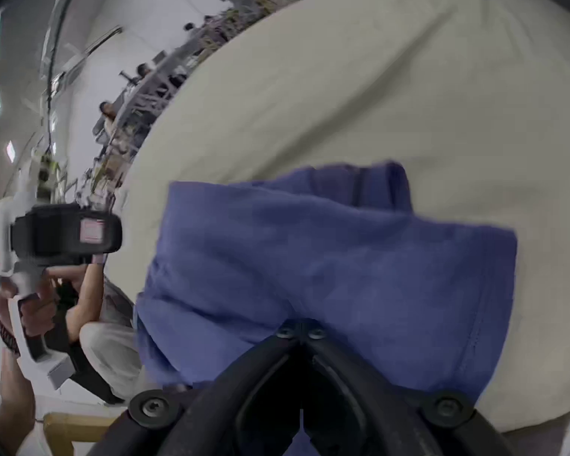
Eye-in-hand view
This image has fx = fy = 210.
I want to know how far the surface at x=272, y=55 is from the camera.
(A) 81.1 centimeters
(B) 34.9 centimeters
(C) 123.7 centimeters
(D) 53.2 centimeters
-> (B) 34.9 centimeters
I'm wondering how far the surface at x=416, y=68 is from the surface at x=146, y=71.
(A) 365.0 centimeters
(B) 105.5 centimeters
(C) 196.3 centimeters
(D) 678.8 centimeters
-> (A) 365.0 centimeters
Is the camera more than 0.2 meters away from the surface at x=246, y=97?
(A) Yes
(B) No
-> (A) Yes
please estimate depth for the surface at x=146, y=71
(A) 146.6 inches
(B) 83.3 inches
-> (B) 83.3 inches
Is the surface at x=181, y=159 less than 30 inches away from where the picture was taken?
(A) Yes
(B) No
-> (A) Yes
